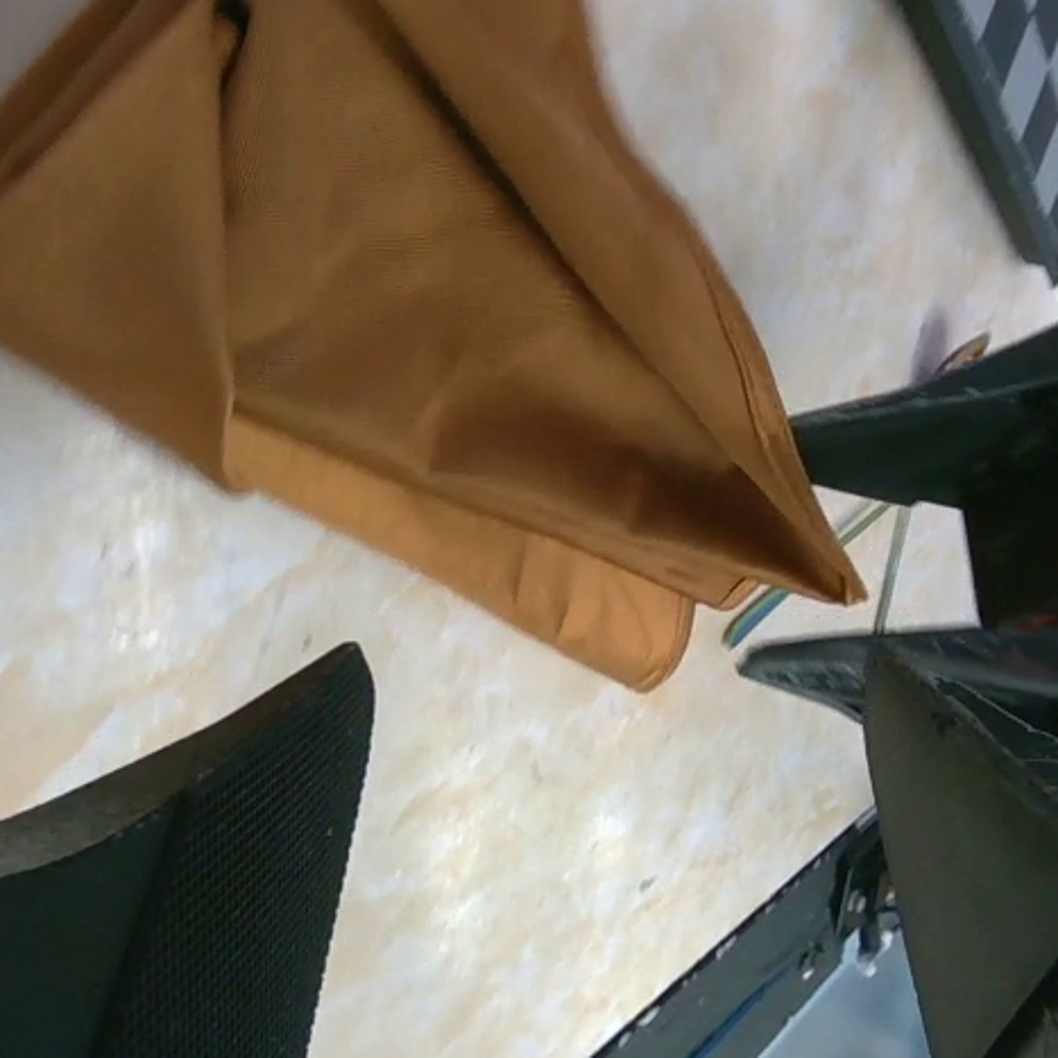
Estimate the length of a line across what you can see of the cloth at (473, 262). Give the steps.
Physical size: about 12.6 cm
Endpoints: (314, 517), (595, 69)
Size in the image = sqrt((595 - 314)^2 + (517 - 69)^2) = 529 px
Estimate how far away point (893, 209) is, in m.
0.402
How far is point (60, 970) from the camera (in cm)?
6.6
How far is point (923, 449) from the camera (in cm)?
25.0
